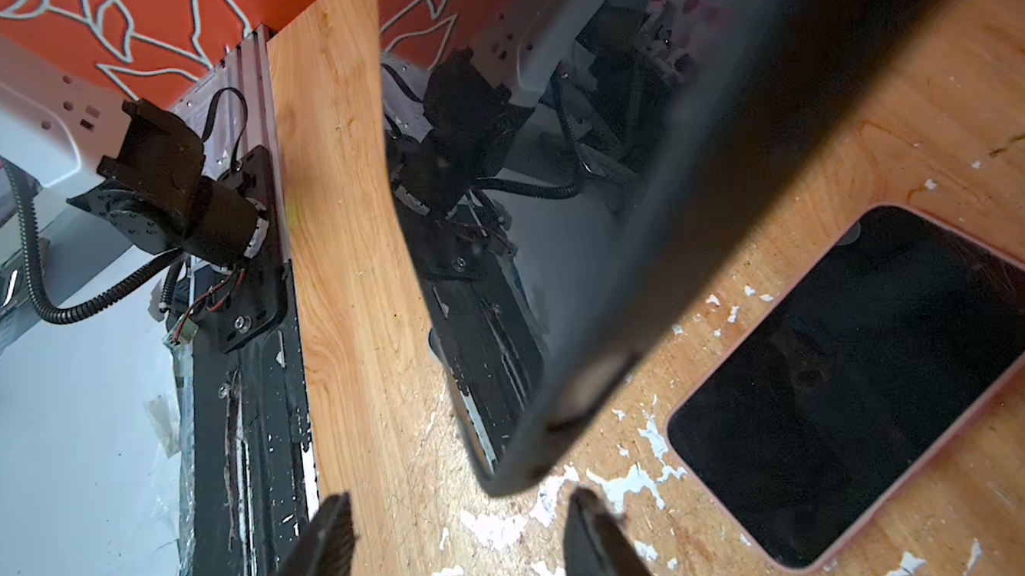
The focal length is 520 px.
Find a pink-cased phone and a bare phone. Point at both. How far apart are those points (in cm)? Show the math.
Pink-cased phone: at (1010, 262), depth ~ 20.7 cm
Bare phone: at (913, 317), depth ~ 21.6 cm
Gap across the image ~ 3.8 cm
Depth gap = 21.6 - 20.7 = 0.9 cm
Distance = sqrt(gap across the image**2 + depth gap**2) = sqrt(3.8**2 + 0.9**2) = 3.9 cm
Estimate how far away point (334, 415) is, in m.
0.36
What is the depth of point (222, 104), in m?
0.63
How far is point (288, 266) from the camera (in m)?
0.45
